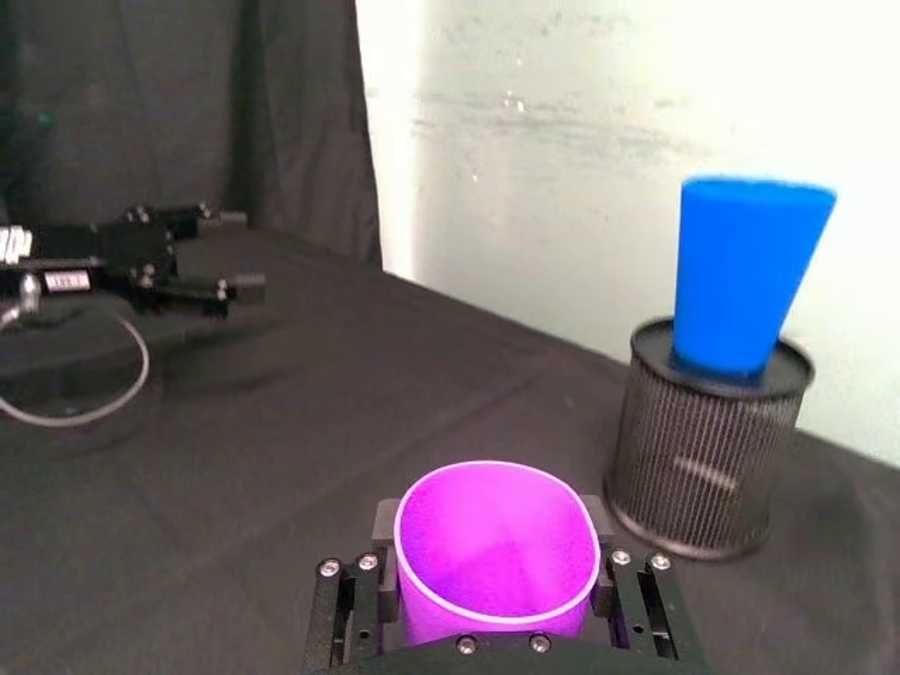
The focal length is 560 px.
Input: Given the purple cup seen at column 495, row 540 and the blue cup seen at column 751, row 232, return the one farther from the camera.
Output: That's the blue cup.
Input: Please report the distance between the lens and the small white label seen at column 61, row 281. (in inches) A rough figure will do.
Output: It's about 13 inches away.
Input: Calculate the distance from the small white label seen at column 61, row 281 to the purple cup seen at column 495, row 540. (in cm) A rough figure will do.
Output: Just about 31 centimeters.
